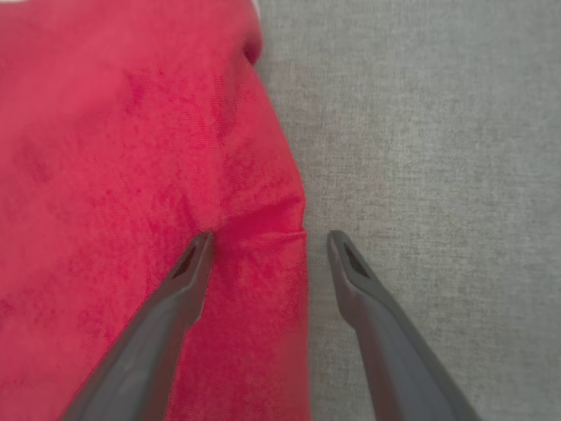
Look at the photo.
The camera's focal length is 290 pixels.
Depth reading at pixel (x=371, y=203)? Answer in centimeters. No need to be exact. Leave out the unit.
11

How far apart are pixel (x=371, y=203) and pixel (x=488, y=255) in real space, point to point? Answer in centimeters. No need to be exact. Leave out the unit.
5

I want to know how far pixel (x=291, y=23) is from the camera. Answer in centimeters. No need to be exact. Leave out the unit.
13

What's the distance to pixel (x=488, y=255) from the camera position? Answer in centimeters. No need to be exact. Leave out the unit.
10

